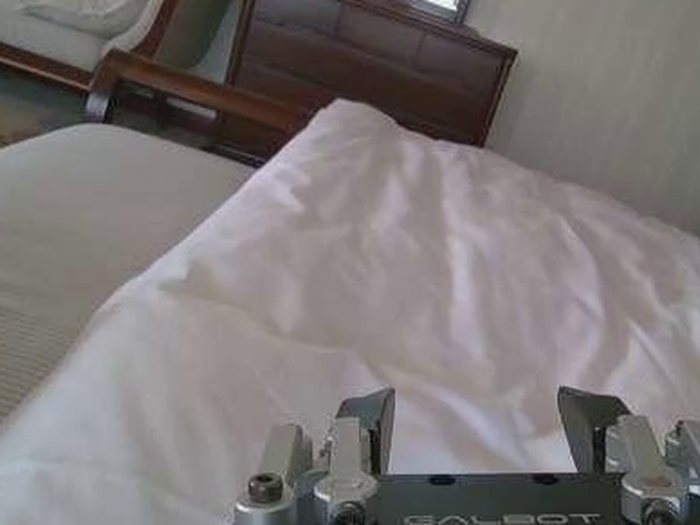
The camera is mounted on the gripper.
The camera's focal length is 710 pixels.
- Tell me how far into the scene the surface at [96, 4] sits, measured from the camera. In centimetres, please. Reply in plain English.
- Relative to the camera, the surface at [96, 4] sits at a depth of 288.1 cm.
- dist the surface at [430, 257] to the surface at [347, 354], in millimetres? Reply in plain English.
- The surface at [430, 257] and the surface at [347, 354] sit about 314 mm from each other.
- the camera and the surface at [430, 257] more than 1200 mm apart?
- no
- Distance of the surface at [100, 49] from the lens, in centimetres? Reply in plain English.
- The camera sees the surface at [100, 49] at a depth of 283.0 cm.
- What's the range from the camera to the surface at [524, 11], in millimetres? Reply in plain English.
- Along the camera's viewing axis, the surface at [524, 11] is 3326 mm out.
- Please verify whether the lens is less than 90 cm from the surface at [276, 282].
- yes
